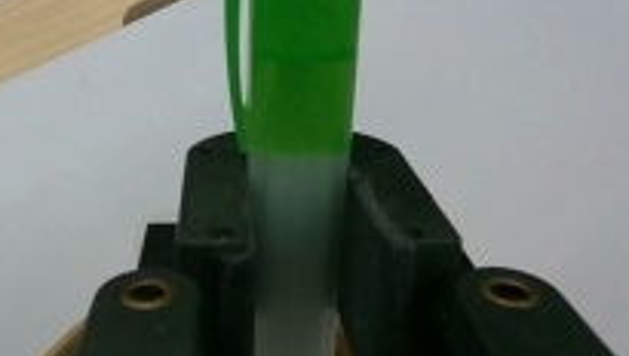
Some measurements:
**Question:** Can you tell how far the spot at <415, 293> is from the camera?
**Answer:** 0.078m

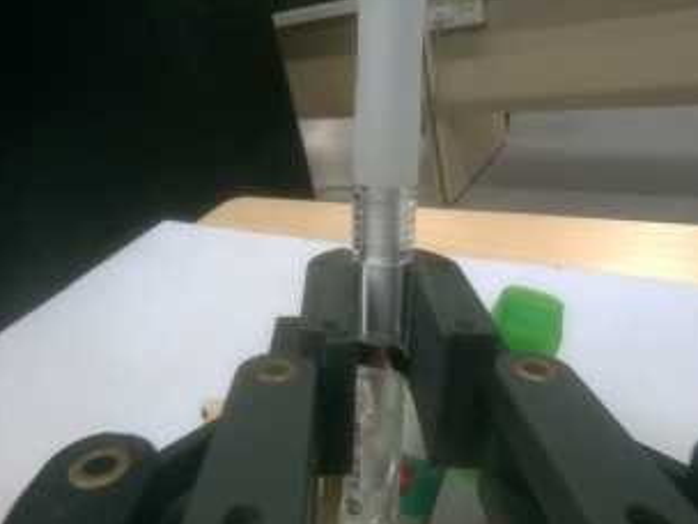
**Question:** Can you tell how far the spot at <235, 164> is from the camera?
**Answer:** 1.223m

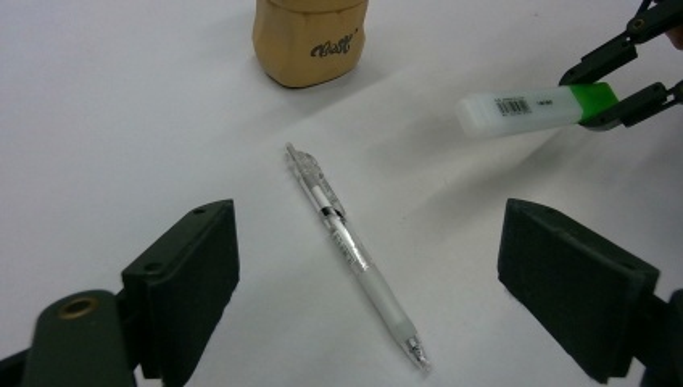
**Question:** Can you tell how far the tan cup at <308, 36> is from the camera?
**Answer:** 0.225m

